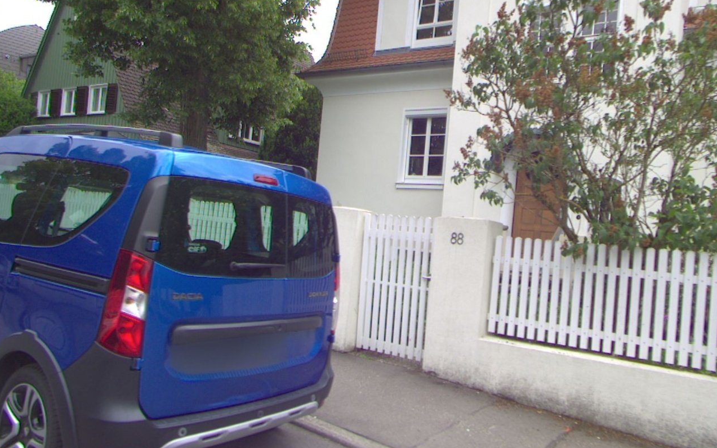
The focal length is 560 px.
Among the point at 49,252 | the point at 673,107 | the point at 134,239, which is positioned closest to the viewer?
the point at 134,239

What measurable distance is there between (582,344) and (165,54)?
9.86 meters

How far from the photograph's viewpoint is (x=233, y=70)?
12.2 meters

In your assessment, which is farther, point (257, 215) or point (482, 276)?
point (482, 276)

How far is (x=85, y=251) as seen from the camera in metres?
2.78

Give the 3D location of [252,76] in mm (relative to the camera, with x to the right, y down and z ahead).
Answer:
(-2355, -3218, 12994)

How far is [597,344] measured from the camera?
15.7ft

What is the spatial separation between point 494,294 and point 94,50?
1165 cm

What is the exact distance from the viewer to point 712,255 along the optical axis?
4.99 m

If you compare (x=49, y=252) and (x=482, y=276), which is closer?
(x=49, y=252)

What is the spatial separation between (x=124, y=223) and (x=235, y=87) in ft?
32.8

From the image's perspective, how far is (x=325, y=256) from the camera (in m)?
3.67

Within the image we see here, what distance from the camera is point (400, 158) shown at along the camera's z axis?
1339 cm

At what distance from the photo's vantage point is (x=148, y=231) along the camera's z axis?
2673 millimetres

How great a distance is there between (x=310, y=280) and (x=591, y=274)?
2813mm

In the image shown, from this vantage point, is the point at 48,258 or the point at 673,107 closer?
the point at 48,258

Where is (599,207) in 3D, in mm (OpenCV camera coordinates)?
(2225, -150, 4917)

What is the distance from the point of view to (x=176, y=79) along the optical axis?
40.5ft

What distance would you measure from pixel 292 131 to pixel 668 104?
17820 mm

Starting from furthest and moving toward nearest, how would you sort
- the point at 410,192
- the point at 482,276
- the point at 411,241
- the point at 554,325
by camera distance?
the point at 410,192, the point at 411,241, the point at 482,276, the point at 554,325

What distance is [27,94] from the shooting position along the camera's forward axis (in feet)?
81.0

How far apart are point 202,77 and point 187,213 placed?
13.7m

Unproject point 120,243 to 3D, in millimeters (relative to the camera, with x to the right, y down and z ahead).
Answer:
(-1037, 85, 2590)
